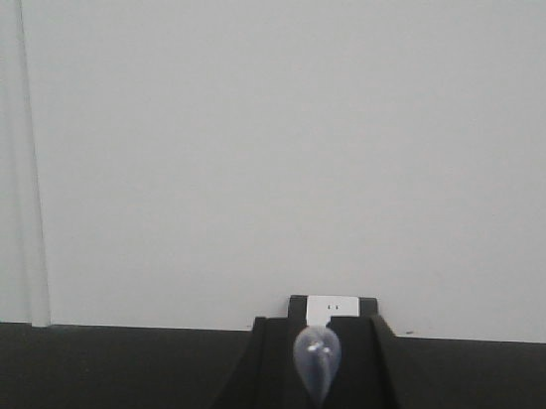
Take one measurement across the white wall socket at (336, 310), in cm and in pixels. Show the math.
Actual size ≈ 8.5 cm
Endpoints: (307, 310), (358, 311)
Apparent size = √((358 − 307)² + (311 − 310)²) = 51 px
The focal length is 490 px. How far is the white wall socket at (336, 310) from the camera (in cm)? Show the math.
Depth = focal length × actual size ÷ apparent size = 490 × 8.5 ÷ 51 = 81.7 cm
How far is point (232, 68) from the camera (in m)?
0.774
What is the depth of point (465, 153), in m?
0.779
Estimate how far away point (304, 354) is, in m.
0.097
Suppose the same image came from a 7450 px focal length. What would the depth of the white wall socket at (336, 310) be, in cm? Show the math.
Depth = focal length × actual size ÷ apparent size = 7450 × 8.5 ÷ 51 = 1241.7 cm
